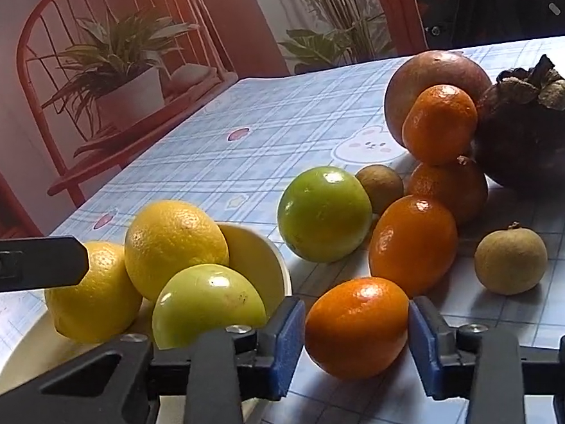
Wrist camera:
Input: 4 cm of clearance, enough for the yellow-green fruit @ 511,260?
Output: yes
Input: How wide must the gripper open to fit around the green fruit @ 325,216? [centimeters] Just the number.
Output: 4.5
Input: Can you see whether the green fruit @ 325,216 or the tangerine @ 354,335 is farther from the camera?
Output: green fruit
